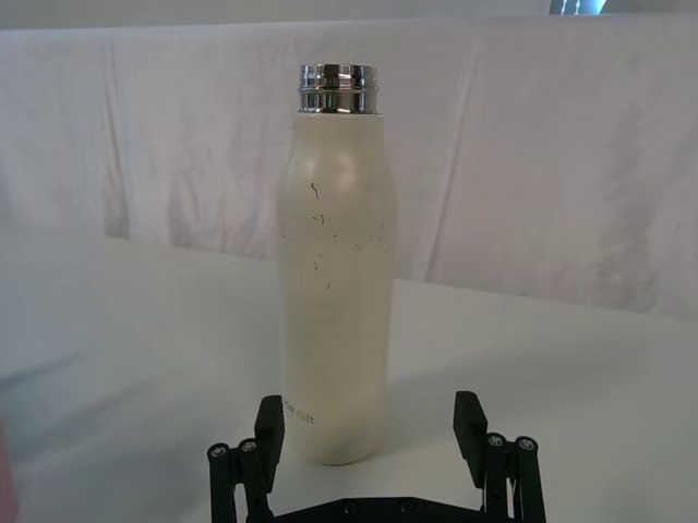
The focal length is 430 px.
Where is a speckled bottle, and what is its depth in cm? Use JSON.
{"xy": [335, 215], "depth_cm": 20.3}
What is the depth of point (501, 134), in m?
0.507
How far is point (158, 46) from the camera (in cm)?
61.2
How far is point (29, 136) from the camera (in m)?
0.737
